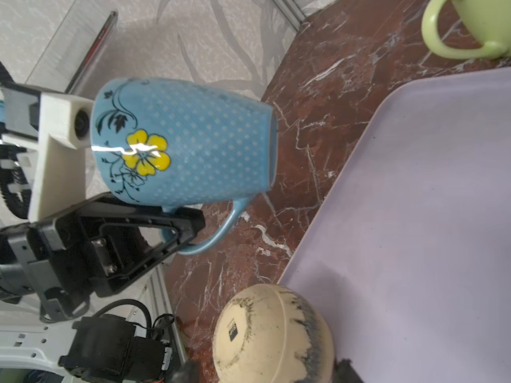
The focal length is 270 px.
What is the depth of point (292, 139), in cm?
46.7
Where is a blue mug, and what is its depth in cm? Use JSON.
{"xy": [184, 139], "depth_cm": 15.1}
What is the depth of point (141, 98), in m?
0.15
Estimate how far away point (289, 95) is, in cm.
55.1
